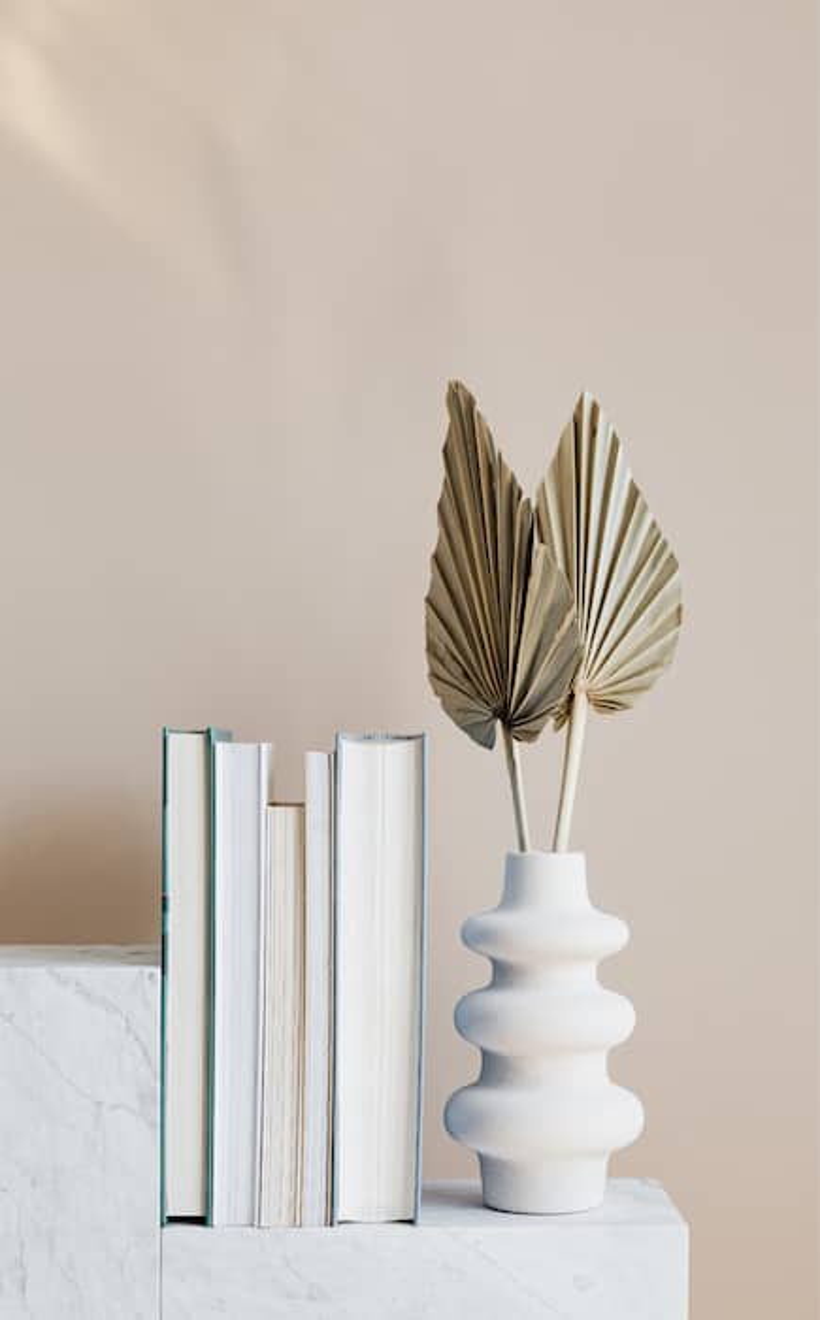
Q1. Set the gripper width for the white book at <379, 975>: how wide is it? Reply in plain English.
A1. Probably around 4.0 cm.

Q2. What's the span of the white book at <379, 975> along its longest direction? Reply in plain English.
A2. 23.5 cm end to end.

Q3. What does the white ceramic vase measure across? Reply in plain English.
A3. The white ceramic vase: about 7.9 cm.

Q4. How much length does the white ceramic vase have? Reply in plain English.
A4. close to 17.5 cm

